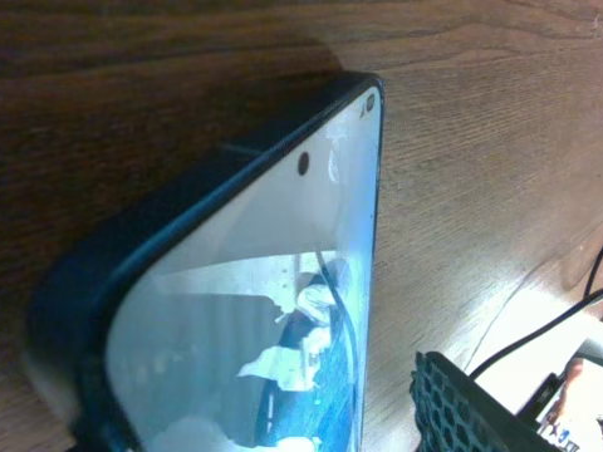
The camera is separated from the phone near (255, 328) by 0.07 m.
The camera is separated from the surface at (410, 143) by 0.11 m.
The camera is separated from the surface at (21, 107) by 0.05 m.
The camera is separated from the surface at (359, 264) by 0.10 m.
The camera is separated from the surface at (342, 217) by 0.08 m.
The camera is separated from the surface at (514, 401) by 0.45 m.
